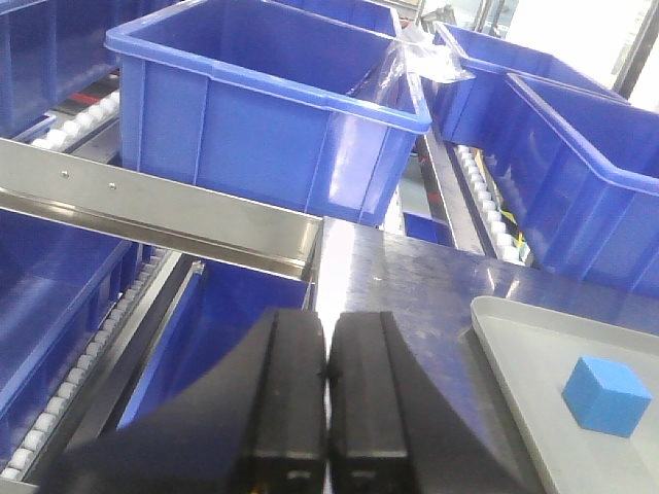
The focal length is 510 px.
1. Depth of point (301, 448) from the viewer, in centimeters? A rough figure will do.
7cm.
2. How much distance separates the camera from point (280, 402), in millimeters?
84mm.
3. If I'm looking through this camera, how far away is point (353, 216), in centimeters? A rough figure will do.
62cm.
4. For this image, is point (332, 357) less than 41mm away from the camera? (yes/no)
No.
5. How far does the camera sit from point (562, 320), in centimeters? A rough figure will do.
47cm.
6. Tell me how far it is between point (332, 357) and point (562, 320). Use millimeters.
436mm.
